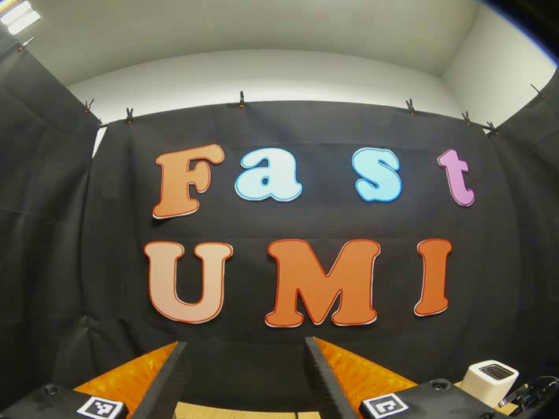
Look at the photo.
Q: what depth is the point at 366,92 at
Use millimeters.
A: 1575
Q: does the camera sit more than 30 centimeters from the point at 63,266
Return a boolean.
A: true
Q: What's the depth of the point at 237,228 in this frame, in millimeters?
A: 730
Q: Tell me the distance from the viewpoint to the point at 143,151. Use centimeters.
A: 82.6
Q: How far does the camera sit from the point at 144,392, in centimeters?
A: 6.7
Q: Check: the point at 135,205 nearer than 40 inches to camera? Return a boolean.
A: true
